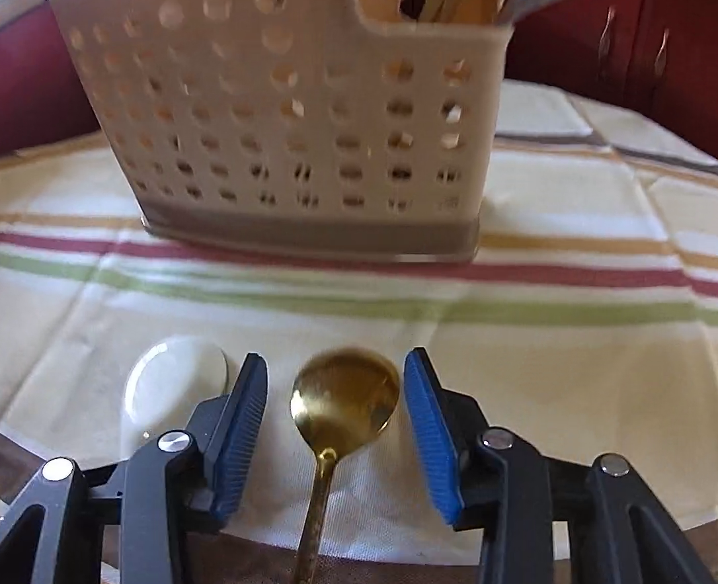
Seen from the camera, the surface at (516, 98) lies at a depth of 316 millimetres.
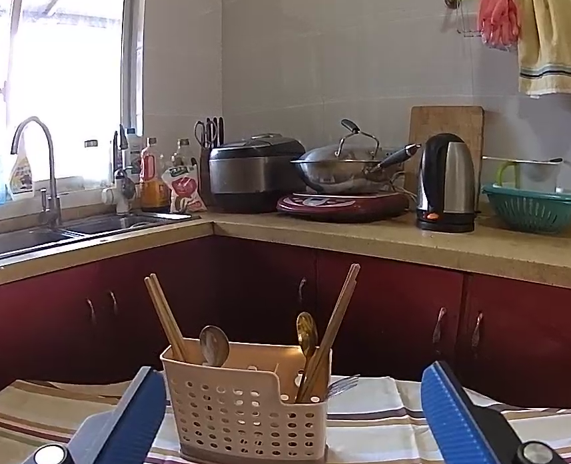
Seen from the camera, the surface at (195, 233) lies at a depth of 1120 millimetres.
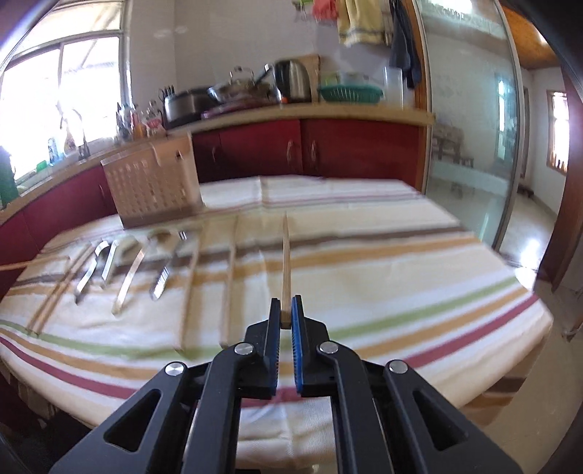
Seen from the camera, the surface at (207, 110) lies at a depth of 1006 millimetres.
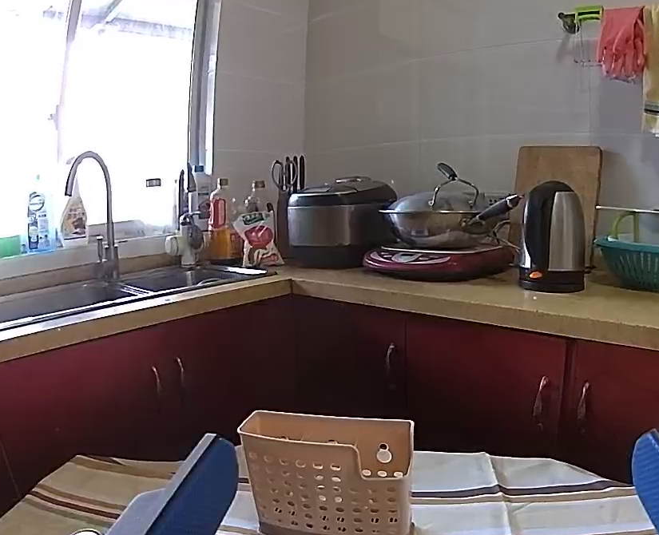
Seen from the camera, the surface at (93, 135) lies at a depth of 1504 millimetres.
